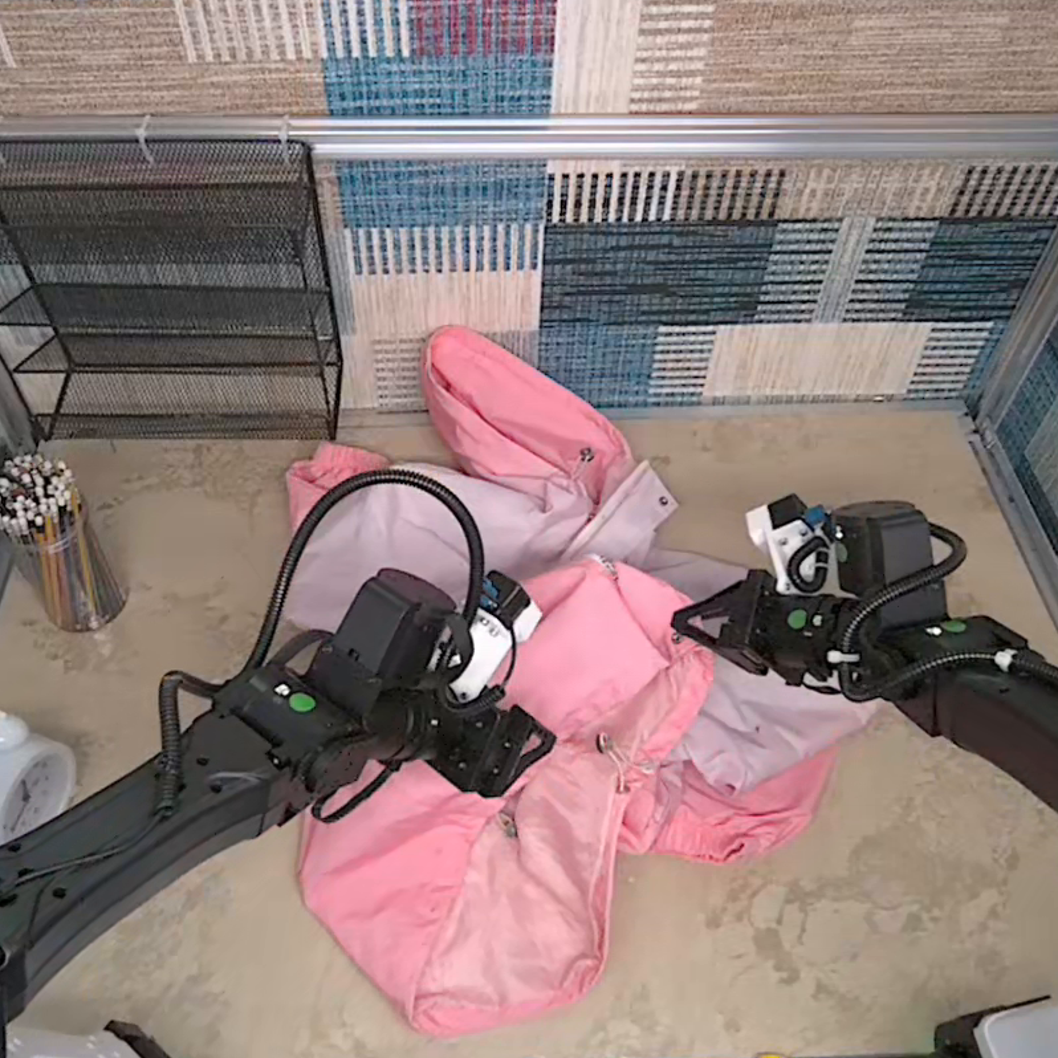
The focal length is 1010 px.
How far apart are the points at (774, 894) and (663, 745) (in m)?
0.166
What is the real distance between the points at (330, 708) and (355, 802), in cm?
13.4
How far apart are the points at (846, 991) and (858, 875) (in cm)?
10.0
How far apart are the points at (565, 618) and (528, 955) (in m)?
0.280
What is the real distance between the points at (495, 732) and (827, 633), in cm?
26.7
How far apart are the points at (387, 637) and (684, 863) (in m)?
0.413
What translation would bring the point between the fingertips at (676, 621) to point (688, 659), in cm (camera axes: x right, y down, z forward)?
0.9, 3.2, -0.7
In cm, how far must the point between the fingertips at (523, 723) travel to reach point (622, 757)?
8.6
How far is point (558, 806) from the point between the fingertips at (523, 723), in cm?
8.9
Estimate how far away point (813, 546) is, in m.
0.807
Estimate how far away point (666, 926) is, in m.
0.846
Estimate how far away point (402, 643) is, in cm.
63.2
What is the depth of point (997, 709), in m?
0.588
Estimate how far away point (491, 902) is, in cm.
85.3
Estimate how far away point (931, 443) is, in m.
1.194
